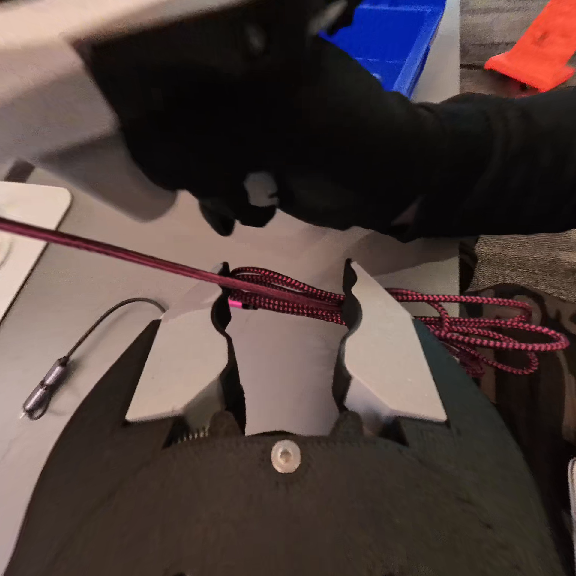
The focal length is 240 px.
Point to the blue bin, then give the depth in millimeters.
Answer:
(402, 40), 300 millimeters

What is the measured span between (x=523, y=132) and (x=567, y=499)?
0.258 m

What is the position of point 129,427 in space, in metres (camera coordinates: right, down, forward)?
(-0.038, 0.033, 0.058)

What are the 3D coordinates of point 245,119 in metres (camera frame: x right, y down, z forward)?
(-0.014, -0.056, 0.081)

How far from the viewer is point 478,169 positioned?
0.494ft

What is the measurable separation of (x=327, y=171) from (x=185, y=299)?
0.087 metres

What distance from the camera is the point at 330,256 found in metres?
0.245

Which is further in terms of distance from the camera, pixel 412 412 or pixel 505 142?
pixel 505 142

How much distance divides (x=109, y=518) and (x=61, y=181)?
46.2cm

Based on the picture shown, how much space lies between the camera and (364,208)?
145 millimetres

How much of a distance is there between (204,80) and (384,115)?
0.278 feet

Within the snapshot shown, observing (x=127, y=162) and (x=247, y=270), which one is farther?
(x=247, y=270)

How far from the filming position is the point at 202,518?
4.1 centimetres

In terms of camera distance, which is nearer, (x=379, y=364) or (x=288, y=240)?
(x=379, y=364)

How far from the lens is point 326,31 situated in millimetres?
113

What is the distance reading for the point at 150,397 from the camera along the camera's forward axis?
64 millimetres

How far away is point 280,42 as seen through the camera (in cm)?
6.1

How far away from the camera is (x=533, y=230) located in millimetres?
198

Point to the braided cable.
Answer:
(289, 294)
